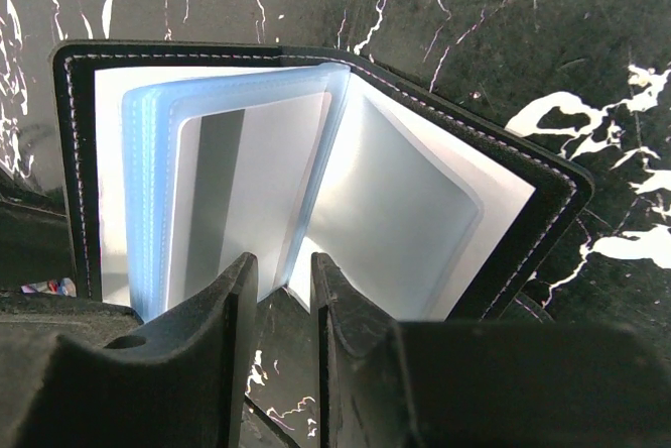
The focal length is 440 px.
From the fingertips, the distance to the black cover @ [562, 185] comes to 9 cm.
